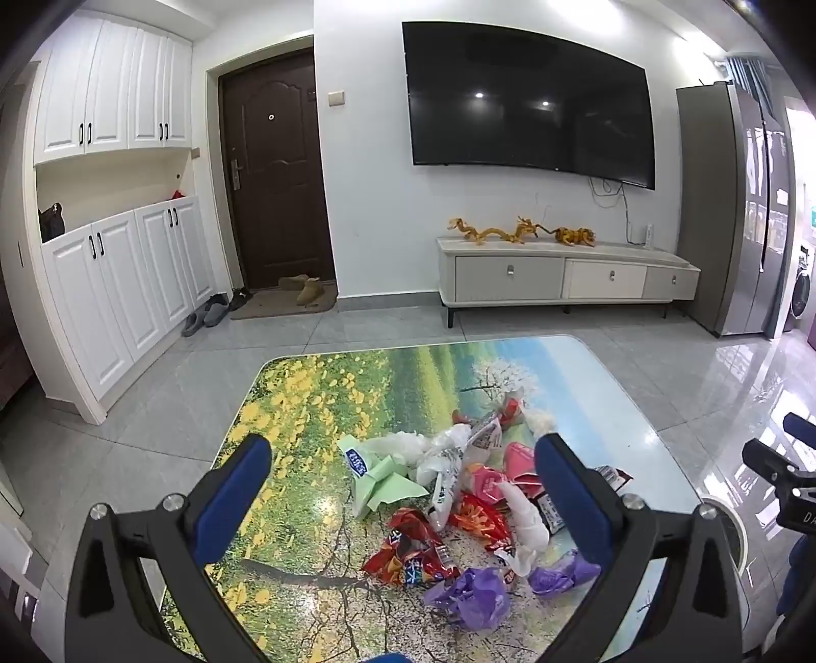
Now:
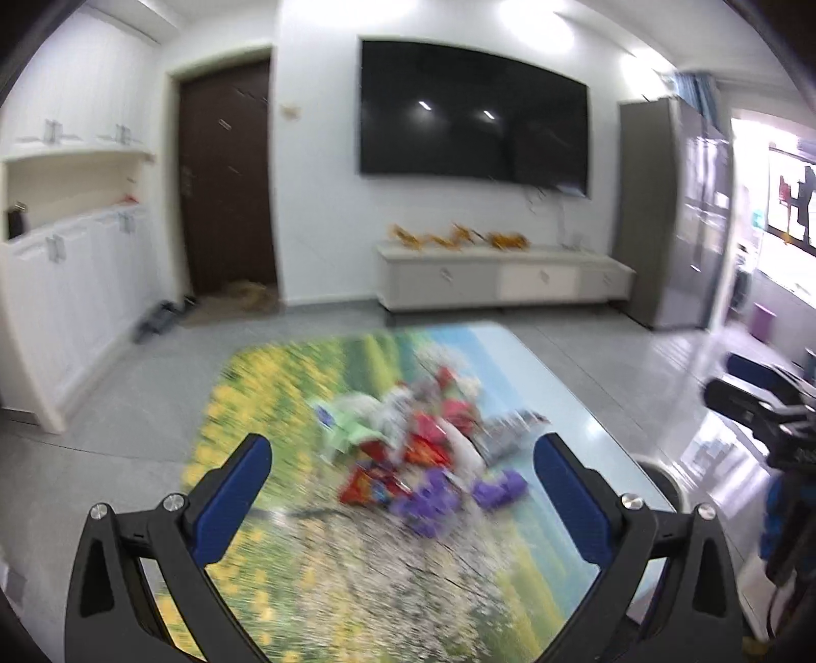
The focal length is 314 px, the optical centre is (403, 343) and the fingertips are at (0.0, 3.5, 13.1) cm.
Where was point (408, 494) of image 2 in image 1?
[449, 576]
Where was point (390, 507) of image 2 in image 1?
[423, 593]
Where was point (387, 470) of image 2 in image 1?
[426, 543]
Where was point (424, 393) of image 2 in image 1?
[481, 437]
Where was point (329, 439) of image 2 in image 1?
[357, 489]
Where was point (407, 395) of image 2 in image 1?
[461, 437]
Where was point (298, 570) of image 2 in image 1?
[304, 645]
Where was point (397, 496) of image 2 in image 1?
[434, 578]
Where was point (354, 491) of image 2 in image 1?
[381, 568]
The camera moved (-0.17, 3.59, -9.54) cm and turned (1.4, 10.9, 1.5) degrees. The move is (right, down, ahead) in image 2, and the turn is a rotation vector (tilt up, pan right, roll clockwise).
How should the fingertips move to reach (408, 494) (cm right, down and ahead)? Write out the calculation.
Match in image 1: (449, 576)
Lens distortion: too large to triangulate
Depth ≈ 30.0 cm
Right of the camera ≈ 0.6 cm
Down from the camera ≈ 15.7 cm
From the fingertips = (right, down, depth) − fingertips = (0.6, 15.7, 30.0) − (0.0, 3.5, 13.1) = (0.6, 12.2, 16.9) cm
Between the fingers? no
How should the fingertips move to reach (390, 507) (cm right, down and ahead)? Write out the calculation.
Match in image 1: (423, 593)
Lens distortion: too large to triangulate
Depth ≈ 27.0 cm
Right of the camera ≈ -1.2 cm
Down from the camera ≈ 15.6 cm
From the fingertips = (right, down, depth) − fingertips = (-1.2, 15.6, 27.0) − (0.0, 3.5, 13.1) = (-1.2, 12.1, 13.9) cm
Between the fingers? no
